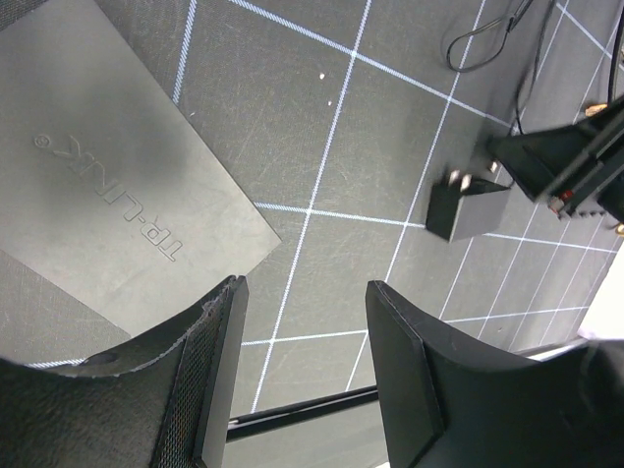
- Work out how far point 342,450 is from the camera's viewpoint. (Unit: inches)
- about 16 inches
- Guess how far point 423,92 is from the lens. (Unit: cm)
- about 29 centimeters
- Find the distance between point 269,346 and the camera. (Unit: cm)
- about 31 centimeters
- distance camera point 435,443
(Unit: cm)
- about 7 centimeters
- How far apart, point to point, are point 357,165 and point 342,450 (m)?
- about 0.31 meters
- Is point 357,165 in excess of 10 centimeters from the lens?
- yes
